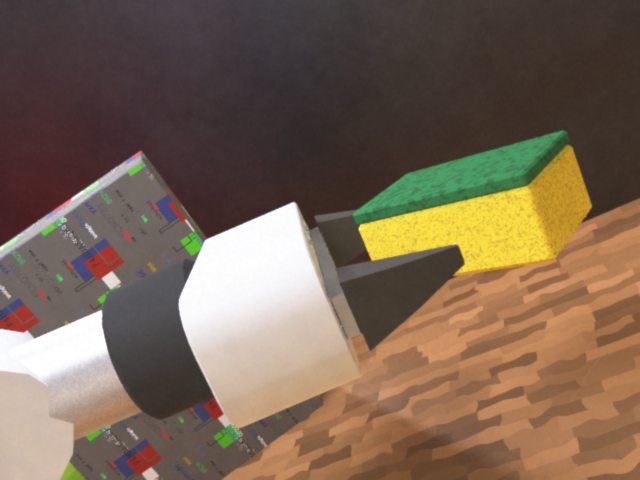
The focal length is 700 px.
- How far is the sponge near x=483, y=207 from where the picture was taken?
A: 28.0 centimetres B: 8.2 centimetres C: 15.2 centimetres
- A
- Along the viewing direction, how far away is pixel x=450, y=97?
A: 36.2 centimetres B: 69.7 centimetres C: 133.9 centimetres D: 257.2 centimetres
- B
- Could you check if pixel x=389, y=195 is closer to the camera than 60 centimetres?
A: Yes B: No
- A
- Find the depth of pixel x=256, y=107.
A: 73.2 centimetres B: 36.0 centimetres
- A
